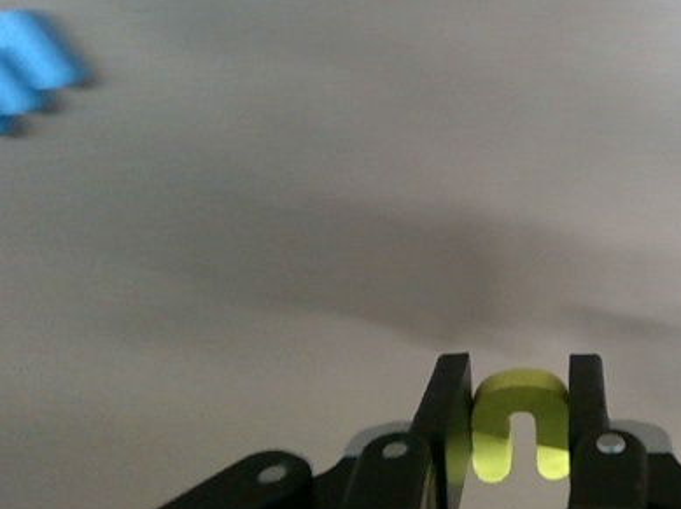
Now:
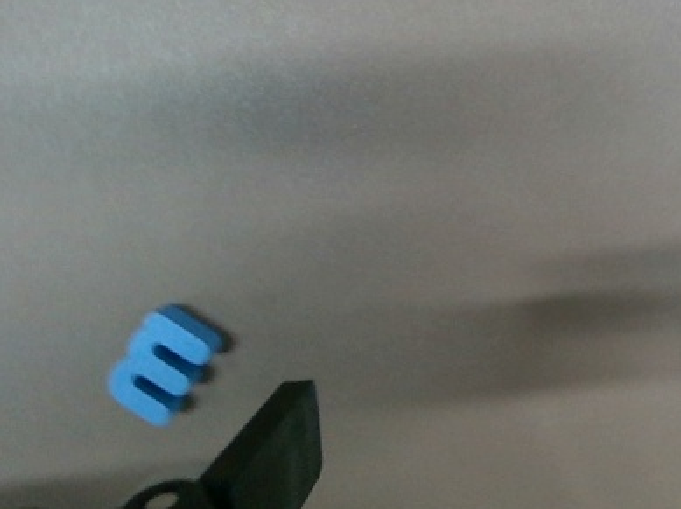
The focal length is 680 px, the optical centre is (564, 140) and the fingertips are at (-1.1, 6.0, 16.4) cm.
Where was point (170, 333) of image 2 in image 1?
[22, 41]
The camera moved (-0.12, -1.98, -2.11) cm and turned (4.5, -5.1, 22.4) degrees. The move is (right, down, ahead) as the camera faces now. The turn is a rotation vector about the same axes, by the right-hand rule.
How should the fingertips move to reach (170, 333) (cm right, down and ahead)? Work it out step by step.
In image 1: (22, 41)
Lens distortion: small
Without the rotation = (22, 41) rotated by (-4.5, 5.1, -22.4) degrees = (125, 288)
Shift in x = 125 - 170 = -45 px
Pixels from centre = 125 - 564 = -439 px
Depth = (focal length * move right - pixels from centre * move ahead) / shift = (680 * (-0.12) - (-439) * (-2.11)) / (-45) = (-81.6 - 926.29) / (-45) = -1007.89 / (-45) = 22.4 cm
Right of the camera = (x - centre x) * depth / focal length = (170 - 564) * 22.4 / 680 = -13.0 cm
Down from the camera = (y - centre y) * depth / focal length = (333 - 140) * 22.4 / 680 = 6.4 cm
From the fingertips = (right, down, depth) - fingertips = (-13.0, 6.4, 22.4) - (-1.1, 6.0, 16.4) = (-11.9, 0.4, 6.0) cm
Between the fingers? no
